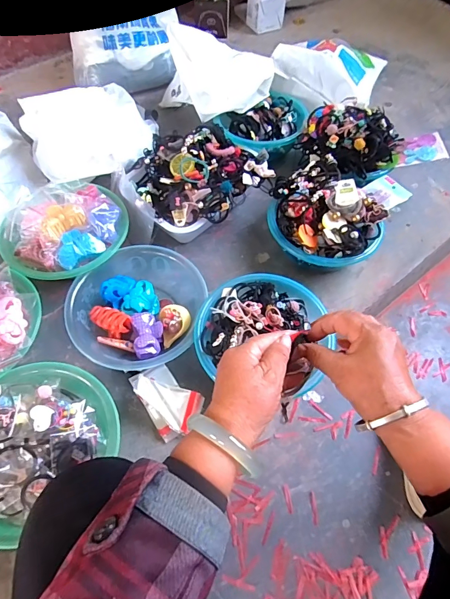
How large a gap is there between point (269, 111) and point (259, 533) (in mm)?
921

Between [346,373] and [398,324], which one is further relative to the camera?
[398,324]

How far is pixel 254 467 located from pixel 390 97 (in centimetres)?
117.7

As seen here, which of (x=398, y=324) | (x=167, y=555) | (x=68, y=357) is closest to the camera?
(x=167, y=555)

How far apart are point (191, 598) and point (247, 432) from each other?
0.115 meters

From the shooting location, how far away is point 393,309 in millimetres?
952

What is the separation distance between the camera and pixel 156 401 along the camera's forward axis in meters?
0.592

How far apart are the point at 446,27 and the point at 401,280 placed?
1.185 meters

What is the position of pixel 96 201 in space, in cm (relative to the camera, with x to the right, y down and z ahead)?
(-24.6, -18.7, 71.1)

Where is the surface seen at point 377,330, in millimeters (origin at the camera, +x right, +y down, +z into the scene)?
(133, 27, 325)

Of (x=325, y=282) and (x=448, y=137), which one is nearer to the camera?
(x=325, y=282)

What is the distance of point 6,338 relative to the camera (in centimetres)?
57.5

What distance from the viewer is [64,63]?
1.126 metres

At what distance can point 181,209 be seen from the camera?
71.8 centimetres

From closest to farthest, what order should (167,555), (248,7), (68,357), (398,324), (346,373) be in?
1. (167,555)
2. (346,373)
3. (68,357)
4. (398,324)
5. (248,7)

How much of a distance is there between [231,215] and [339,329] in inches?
21.68

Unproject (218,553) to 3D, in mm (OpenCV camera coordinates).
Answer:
(-5, 184, 270)

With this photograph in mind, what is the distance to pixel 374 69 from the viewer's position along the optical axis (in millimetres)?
1026

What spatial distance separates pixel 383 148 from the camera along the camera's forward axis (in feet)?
2.526

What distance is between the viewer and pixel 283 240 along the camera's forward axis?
0.709m

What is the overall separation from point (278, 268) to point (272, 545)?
1.718 feet

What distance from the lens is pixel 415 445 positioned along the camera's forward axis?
0.945ft

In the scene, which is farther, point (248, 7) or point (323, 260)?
point (248, 7)
